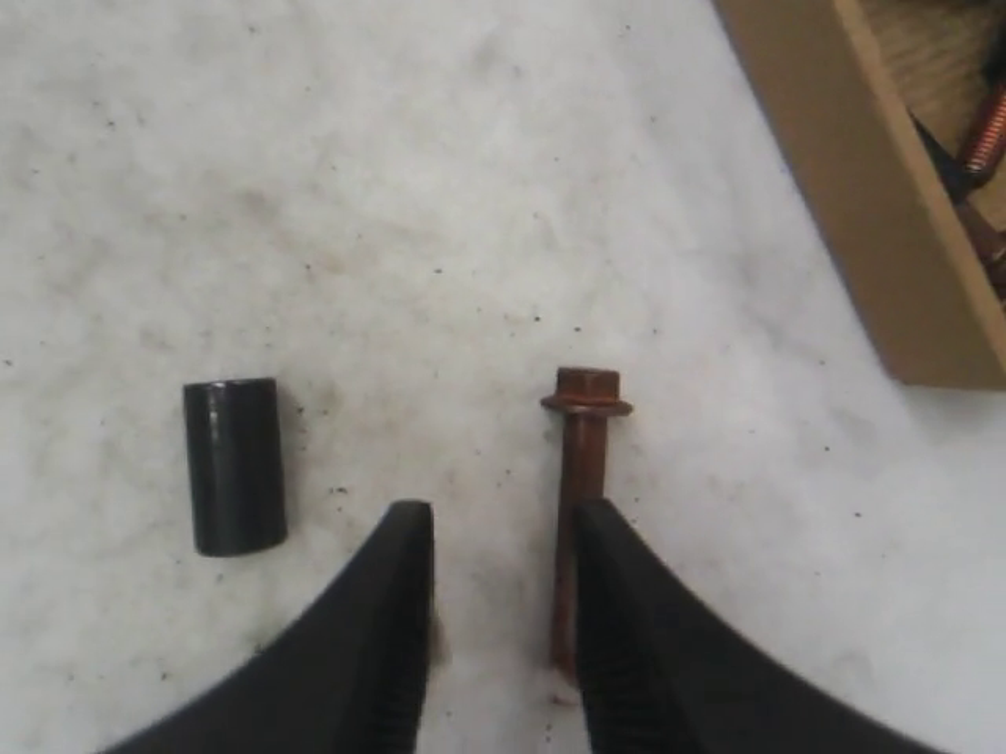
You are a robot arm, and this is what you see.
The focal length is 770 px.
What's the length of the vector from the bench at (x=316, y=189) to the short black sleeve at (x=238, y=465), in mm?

61

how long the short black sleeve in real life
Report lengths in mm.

34

